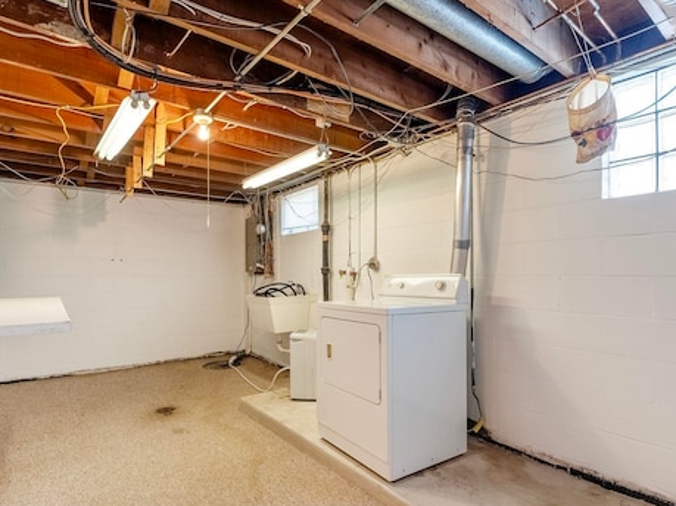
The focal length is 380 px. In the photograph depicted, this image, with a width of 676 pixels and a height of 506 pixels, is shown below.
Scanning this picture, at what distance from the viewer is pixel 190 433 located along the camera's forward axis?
2.75m

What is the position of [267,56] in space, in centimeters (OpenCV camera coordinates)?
(-35, -96, 193)

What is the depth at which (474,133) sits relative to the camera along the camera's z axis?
102 inches

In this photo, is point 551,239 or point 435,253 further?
point 435,253

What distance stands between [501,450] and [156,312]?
434 centimetres

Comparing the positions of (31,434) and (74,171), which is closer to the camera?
(31,434)

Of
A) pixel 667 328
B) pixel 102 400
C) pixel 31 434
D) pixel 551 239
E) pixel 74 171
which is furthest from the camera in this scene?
pixel 74 171

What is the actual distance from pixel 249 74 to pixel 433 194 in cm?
153

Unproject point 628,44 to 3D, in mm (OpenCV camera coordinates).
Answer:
(1470, -1048, 2000)

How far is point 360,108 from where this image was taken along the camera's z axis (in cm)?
267

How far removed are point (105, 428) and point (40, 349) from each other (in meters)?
2.14

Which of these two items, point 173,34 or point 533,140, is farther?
point 533,140

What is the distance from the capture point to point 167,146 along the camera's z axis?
123 inches

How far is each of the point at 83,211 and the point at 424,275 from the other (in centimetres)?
424

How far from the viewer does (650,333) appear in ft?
6.00

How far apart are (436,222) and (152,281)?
3847 millimetres

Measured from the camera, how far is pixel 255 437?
2.66 m

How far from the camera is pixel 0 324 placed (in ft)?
4.32

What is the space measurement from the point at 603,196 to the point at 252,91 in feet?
6.49

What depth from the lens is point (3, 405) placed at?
335 centimetres

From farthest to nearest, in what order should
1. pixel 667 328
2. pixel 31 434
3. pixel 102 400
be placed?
pixel 102 400 → pixel 31 434 → pixel 667 328

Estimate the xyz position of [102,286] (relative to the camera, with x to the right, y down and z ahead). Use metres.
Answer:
(-2.90, 0.42, 4.66)

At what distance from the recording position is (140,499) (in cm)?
194
